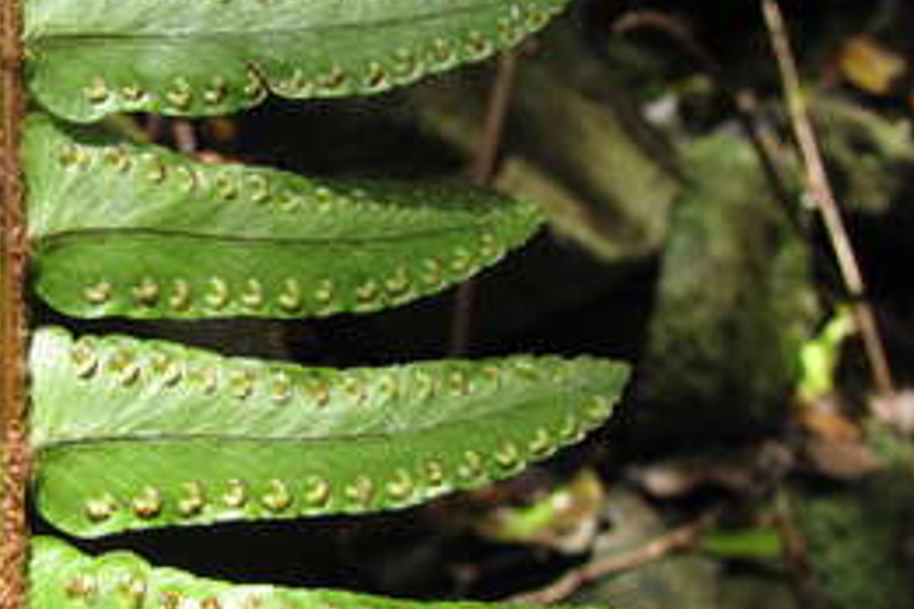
Tell me which of the rock near (723, 306) and pixel (120, 369) sits nearer to the lens.

pixel (120, 369)

Pixel (425, 204) and pixel (849, 421): which one is nearer to the camera?

pixel (425, 204)

Can you tell how far the brown twig near (803, 120) is from the camera? In inches, please. Leave out the unit.

11.8

